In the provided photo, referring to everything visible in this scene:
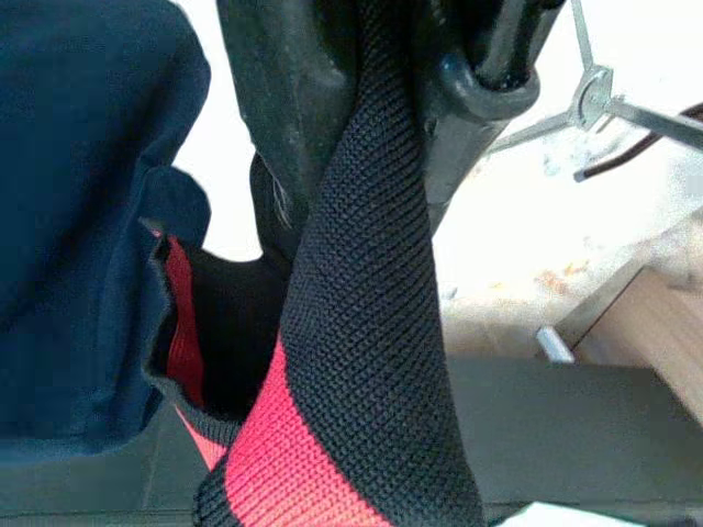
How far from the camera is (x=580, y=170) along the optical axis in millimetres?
955

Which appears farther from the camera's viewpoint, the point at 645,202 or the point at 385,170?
the point at 645,202

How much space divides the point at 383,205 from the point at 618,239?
49.09 inches

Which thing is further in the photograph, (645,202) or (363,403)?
(645,202)

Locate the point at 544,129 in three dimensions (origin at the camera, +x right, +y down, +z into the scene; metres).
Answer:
(0.310, -0.229, 0.698)

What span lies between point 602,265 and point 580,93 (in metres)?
0.661

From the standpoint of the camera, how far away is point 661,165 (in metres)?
0.975

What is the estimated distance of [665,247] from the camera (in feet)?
3.722

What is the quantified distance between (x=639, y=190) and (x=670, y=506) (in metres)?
0.670

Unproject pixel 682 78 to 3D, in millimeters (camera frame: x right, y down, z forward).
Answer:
(662, -385, 865)

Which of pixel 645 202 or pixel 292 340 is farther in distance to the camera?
pixel 645 202

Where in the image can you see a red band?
[288,467]

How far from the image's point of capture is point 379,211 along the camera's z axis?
0.054 m

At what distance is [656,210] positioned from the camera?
105.4 centimetres

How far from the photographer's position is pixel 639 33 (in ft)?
2.646

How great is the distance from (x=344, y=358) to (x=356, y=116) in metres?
0.030

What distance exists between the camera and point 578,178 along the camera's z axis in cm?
95.8

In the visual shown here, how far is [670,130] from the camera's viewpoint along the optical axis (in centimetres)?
52.9
